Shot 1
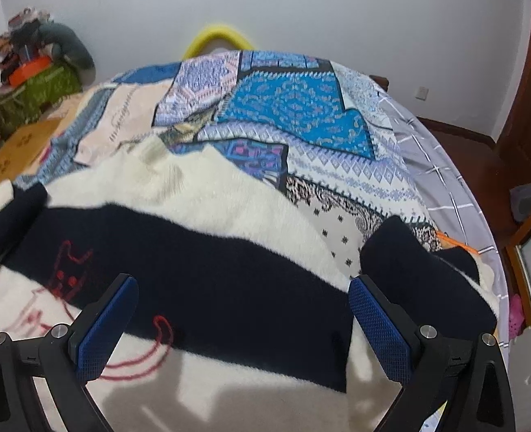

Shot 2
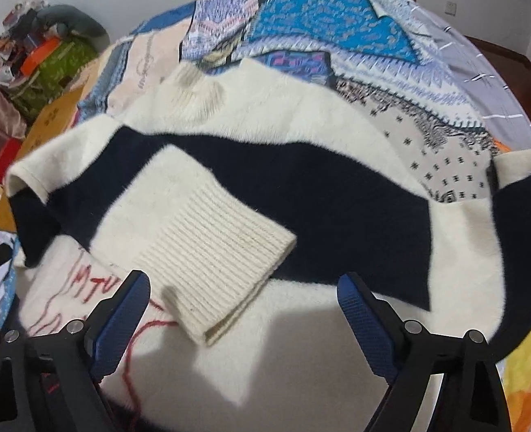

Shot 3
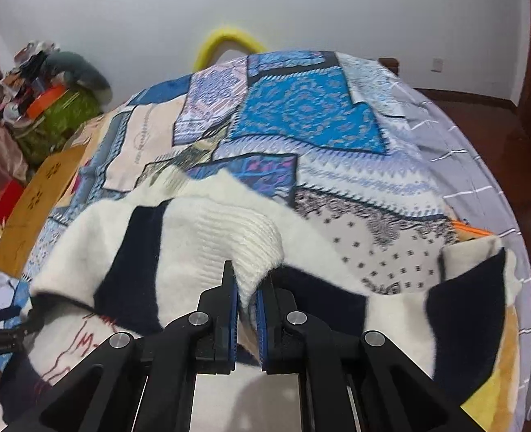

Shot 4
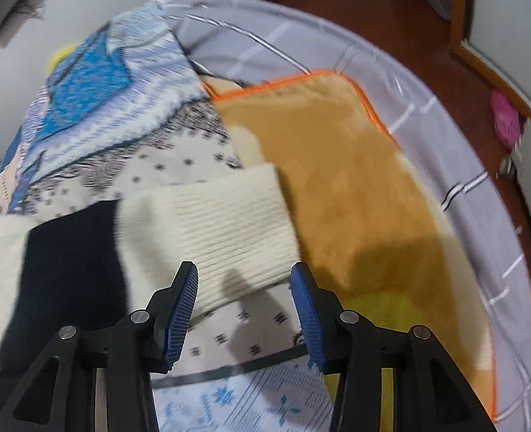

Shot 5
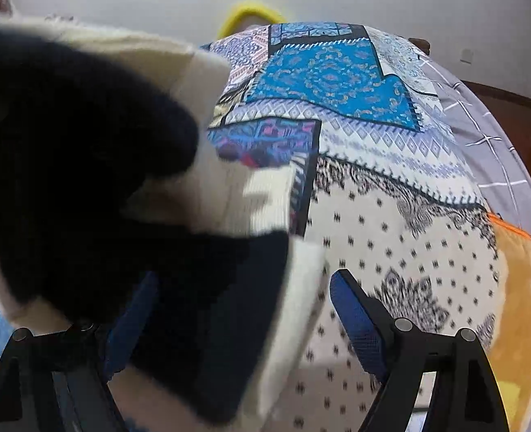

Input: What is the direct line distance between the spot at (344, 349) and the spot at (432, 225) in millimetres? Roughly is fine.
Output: 148 mm.
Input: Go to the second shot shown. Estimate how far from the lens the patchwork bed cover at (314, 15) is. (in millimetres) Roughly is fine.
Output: 342 mm.
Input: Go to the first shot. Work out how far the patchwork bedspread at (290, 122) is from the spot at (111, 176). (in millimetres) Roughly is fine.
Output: 282 mm.
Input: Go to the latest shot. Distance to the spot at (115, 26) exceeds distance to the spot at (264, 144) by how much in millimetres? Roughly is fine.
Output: 777 mm.
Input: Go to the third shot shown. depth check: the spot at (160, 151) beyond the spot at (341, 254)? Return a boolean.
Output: True
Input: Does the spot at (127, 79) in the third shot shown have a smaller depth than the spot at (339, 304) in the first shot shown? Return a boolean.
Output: False
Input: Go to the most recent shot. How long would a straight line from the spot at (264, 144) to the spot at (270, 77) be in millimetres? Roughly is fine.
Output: 201 mm.
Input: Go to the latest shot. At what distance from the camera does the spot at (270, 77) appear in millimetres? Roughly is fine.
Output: 383 mm.
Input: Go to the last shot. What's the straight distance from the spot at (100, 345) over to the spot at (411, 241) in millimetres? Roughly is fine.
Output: 235 mm.
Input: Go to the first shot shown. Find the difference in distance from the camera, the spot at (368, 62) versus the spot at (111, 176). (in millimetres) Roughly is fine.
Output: 960 mm.
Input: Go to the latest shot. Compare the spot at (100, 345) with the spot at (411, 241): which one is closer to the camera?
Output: The spot at (100, 345).
